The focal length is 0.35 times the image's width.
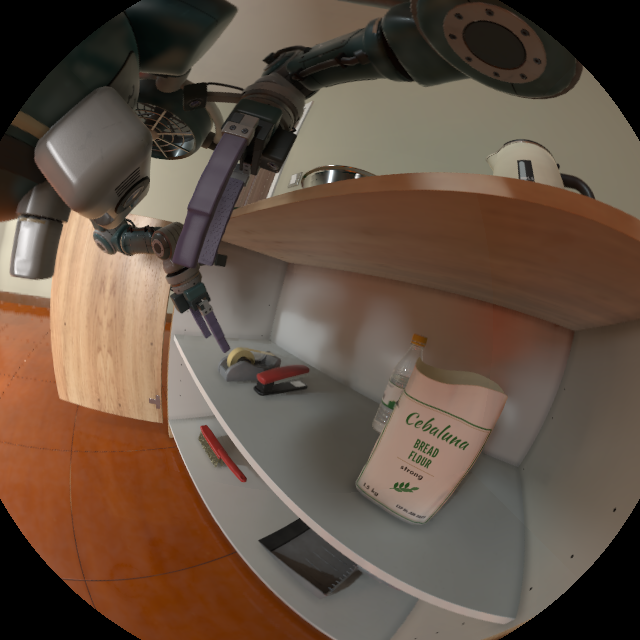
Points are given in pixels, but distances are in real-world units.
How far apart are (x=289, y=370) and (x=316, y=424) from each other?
0.14 m

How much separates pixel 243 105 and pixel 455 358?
0.57 m

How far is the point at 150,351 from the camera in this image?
573 millimetres

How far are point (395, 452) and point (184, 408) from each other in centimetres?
79.7

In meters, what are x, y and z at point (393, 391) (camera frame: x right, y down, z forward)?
(0.143, 0.139, 0.397)

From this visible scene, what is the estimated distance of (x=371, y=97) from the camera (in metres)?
0.70

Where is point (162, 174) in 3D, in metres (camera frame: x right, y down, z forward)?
(-1.609, -1.486, 1.499)

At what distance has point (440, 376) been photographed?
0.26 meters

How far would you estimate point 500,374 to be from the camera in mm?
365

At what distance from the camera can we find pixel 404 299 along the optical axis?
546 millimetres

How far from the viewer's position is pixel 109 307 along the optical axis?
0.47 m

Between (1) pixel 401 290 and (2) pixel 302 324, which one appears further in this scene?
(2) pixel 302 324

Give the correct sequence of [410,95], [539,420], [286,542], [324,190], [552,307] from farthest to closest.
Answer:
[410,95]
[286,542]
[539,420]
[552,307]
[324,190]

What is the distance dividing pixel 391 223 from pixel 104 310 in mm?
810

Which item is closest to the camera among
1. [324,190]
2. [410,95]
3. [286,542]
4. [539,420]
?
[324,190]

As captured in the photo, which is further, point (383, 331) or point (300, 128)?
point (300, 128)

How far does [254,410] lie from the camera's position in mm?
380

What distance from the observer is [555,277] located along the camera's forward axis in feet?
0.45

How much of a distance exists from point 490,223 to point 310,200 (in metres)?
0.17

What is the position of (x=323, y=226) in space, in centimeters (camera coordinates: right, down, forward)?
(0.5, -13.1, 29.2)

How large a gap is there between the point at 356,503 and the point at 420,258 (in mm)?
355

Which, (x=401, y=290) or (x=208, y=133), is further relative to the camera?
(x=401, y=290)

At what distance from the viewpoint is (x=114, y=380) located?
514mm
